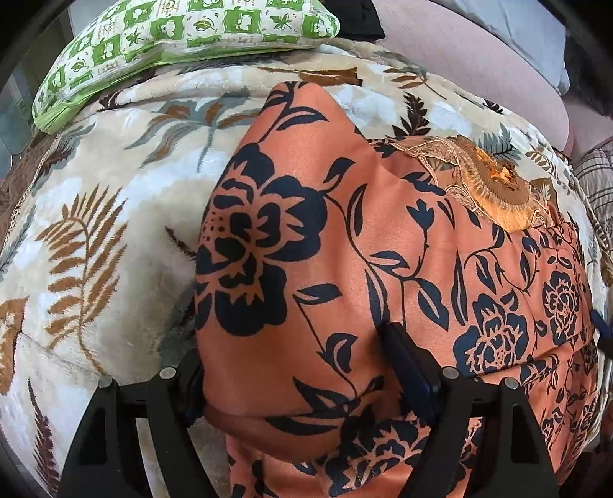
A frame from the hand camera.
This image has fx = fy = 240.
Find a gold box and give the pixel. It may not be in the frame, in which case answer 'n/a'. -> n/a
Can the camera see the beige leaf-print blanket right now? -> yep
